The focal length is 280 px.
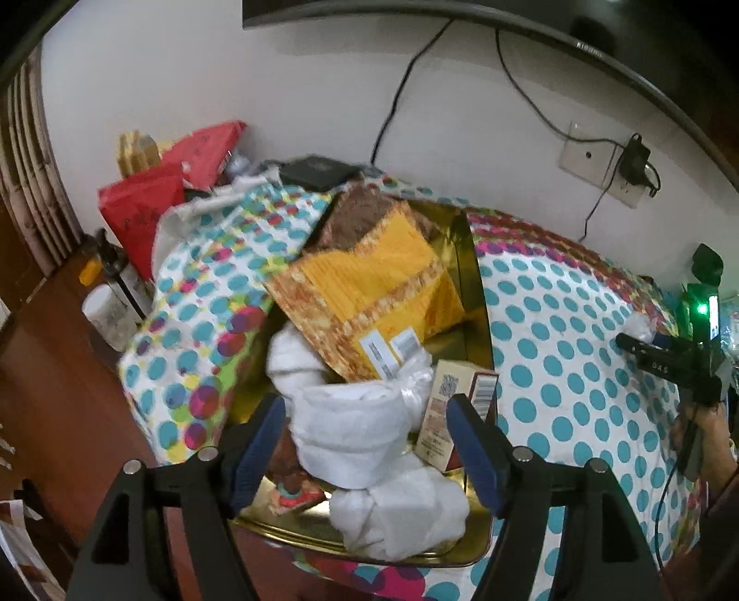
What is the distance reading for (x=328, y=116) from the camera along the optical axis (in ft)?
1.353

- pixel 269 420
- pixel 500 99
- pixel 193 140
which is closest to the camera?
pixel 269 420

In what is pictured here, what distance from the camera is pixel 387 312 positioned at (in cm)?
18.6

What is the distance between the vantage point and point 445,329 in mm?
252

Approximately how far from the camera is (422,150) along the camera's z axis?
16.11 inches

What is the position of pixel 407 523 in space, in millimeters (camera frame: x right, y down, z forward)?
(20, 97, 108)

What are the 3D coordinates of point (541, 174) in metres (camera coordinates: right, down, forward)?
(0.286, -0.233, 0.350)

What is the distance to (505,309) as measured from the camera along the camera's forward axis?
0.914 ft

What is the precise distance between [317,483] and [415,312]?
12.4 centimetres

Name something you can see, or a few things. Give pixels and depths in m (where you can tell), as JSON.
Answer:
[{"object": "gold tin box", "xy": [475, 296], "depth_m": 0.226}, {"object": "yellow packet", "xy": [369, 296], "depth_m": 0.185}, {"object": "white jar", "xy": [106, 315]}, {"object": "brown packet", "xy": [355, 217], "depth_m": 0.253}, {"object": "small beige carton", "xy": [443, 416]}]

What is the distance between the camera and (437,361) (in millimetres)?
231

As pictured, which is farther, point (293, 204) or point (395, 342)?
point (293, 204)

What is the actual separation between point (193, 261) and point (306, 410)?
296 millimetres

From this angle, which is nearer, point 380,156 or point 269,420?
point 269,420

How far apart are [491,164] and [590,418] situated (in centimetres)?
39.1

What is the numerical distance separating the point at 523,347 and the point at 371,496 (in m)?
0.208

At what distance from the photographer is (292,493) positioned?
108 mm

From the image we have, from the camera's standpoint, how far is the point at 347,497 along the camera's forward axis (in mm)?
119
